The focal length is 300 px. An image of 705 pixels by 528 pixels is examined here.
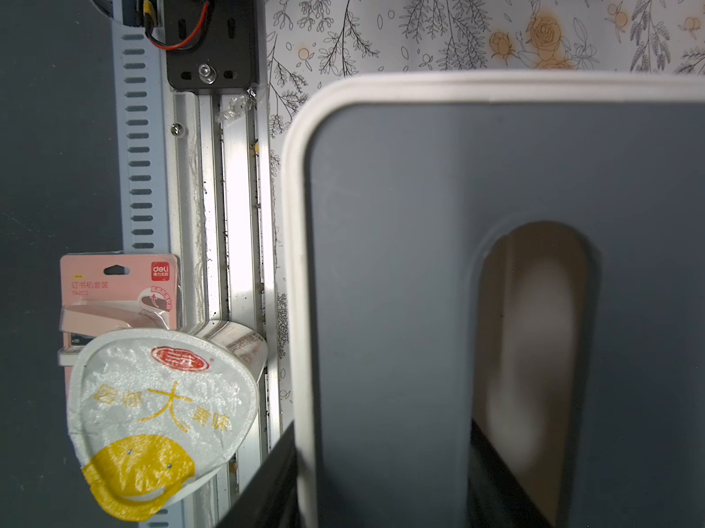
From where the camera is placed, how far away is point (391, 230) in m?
0.07

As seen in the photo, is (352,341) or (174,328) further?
(174,328)

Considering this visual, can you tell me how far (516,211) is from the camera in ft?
0.21

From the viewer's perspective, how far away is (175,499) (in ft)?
0.56

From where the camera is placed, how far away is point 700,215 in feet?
0.20

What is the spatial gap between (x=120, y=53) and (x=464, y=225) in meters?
0.34

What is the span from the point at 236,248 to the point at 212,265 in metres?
0.03

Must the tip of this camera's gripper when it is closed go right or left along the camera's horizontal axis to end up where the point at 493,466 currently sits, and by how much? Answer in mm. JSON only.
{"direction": "right", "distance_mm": 24}

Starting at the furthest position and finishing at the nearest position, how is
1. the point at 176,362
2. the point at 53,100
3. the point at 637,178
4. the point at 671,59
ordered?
the point at 53,100 > the point at 671,59 > the point at 176,362 > the point at 637,178

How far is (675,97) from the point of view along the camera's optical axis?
0.189 ft

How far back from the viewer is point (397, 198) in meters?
0.07

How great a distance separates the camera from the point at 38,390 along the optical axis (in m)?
0.28

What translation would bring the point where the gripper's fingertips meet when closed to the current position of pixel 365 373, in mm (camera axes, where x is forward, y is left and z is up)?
(-21, 6, 26)

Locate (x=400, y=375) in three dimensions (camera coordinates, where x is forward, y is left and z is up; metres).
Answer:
(0.073, -0.012, -0.026)

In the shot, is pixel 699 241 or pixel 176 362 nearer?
pixel 699 241

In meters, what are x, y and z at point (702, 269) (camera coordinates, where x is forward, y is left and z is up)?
(0.063, -0.084, -0.001)

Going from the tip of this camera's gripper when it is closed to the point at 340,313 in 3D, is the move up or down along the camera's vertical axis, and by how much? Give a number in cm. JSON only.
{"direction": "up", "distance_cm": 4.0}

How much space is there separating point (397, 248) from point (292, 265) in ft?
0.08

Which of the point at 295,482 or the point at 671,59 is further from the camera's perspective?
the point at 671,59

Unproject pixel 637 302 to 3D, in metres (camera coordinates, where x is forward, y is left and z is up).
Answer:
(0.066, -0.070, -0.009)

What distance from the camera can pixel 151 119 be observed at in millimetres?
271

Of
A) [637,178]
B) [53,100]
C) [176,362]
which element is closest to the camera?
[637,178]

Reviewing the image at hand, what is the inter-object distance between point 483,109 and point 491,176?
1.3 centimetres

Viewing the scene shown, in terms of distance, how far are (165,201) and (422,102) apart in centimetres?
27.3

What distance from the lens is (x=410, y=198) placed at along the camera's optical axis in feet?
0.22

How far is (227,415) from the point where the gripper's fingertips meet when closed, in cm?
11.7

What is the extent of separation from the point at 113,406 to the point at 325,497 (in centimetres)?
15.4
